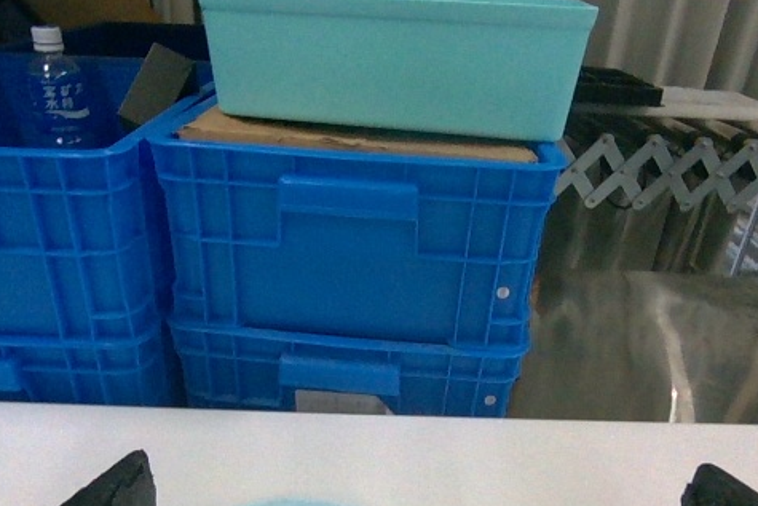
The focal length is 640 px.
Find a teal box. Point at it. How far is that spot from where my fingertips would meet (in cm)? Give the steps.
Where the fingertips would meet: pixel (416, 477), depth ≈ 10.1 cm
Teal box: pixel (340, 55), depth ≈ 50.6 cm
Forward = object depth − fingertip depth = 50.6 − 10.1 = 40.5 cm
Right of the fingertips ≈ -2.4 cm
Down from the fingertips ≈ -24.3 cm
Straight-line distance = √(forward² + right² + down²) = √(40.5² + (-2.4)² + (-24.3)²) = 47.3 cm
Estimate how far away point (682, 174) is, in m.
1.382
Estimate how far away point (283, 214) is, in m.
0.490
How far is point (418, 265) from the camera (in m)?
0.508
